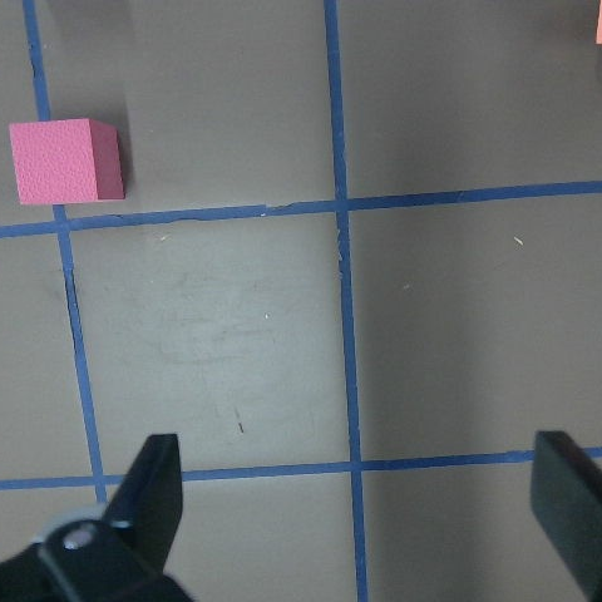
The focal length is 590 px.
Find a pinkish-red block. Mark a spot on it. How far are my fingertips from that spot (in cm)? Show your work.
Where the fingertips would meet: pixel (356, 441), depth: about 15.9 cm
Pinkish-red block: pixel (65, 159), depth: about 43.3 cm
Ahead = object depth - fingertip depth = 43.3 - 15.9 = 27.4 cm
Right of the fingertips: about -19.5 cm
Down from the fingertips: about -14.1 cm
Total distance = sqrt(ahead^2 + right^2 + down^2) = sqrt(27.4^2 + (-19.5)^2 + (-14.1)^2) = 36.5 cm
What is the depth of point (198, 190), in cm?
49.4
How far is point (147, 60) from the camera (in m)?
0.47
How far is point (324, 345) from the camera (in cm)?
51.8
